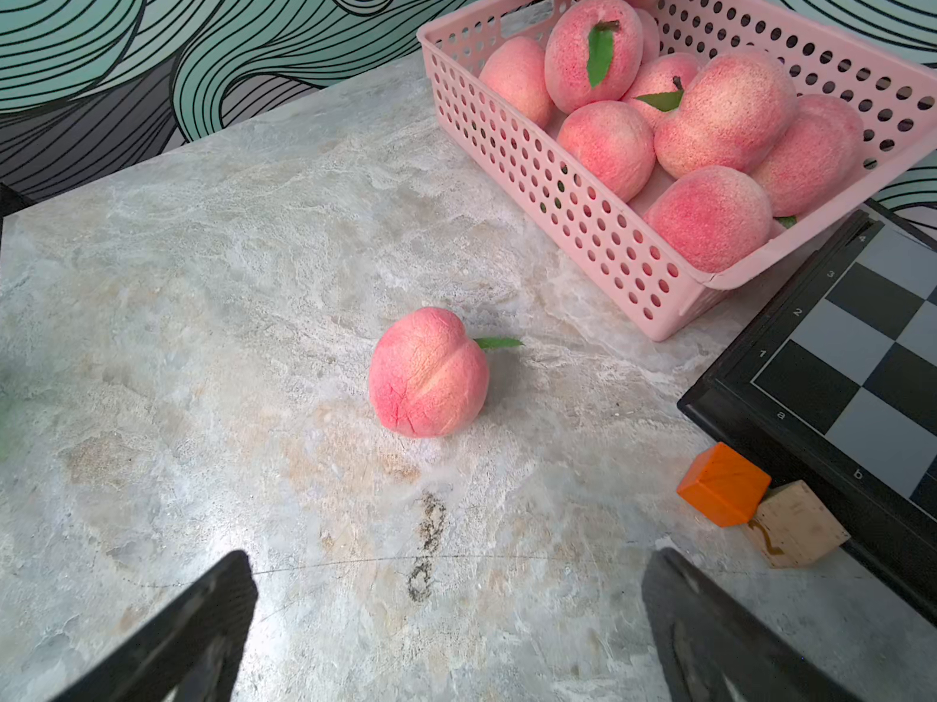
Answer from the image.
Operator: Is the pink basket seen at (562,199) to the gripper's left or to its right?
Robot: It's right for the pink basket seen at (562,199).
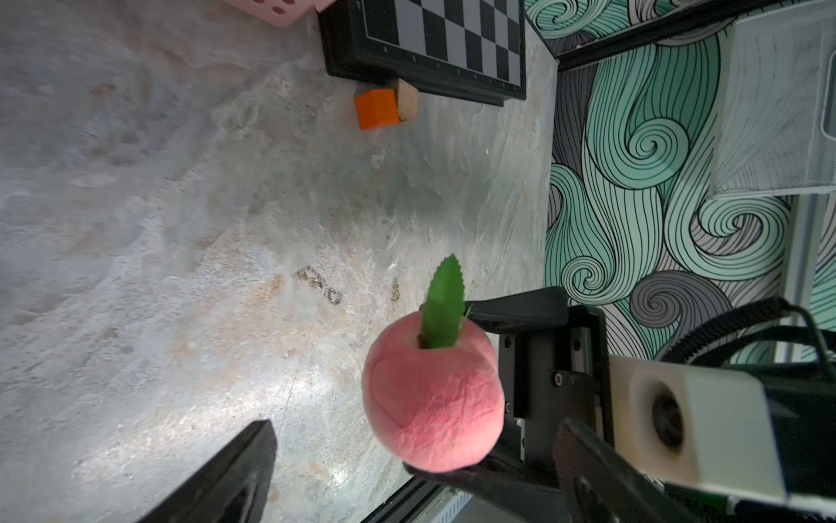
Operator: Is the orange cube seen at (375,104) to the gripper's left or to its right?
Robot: It's left for the orange cube seen at (375,104).
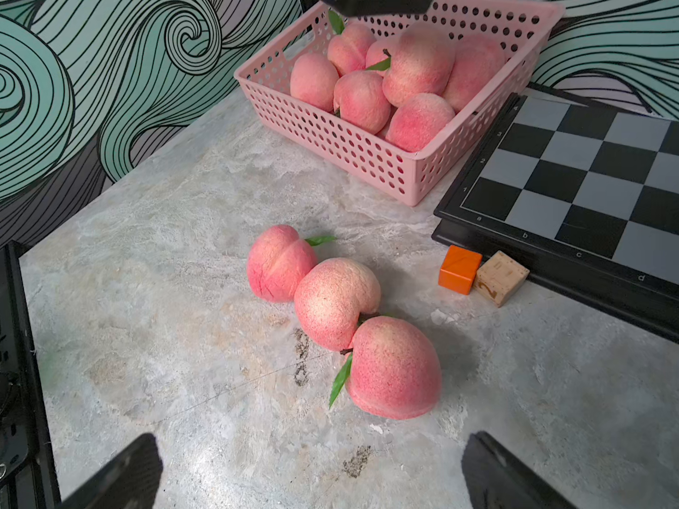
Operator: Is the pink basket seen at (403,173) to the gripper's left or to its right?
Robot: It's right for the pink basket seen at (403,173).
